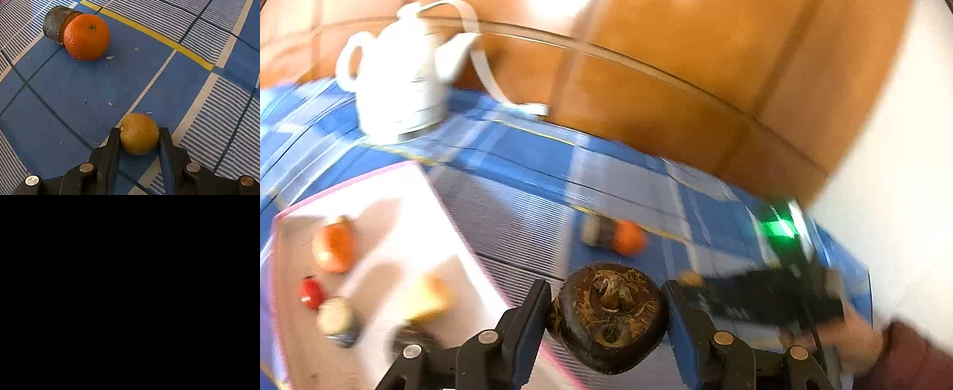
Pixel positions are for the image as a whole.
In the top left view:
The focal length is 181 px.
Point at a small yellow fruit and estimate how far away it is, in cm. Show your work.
Location: (140, 134)
Opposite edges: (139, 113), (139, 155)
Size in pixels = 155 - 113 = 42 px
Physical size: about 2.6 cm
Distance from the camera = focal length * physical size / size in pixels = 181 * 2.6 / 42 = 11.2 cm
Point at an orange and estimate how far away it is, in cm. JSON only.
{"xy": [86, 37], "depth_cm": 12.9}
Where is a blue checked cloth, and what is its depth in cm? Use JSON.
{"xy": [246, 56], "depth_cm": 14.3}
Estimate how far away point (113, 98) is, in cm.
13.7
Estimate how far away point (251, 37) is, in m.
0.15
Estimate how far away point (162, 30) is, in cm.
16.1
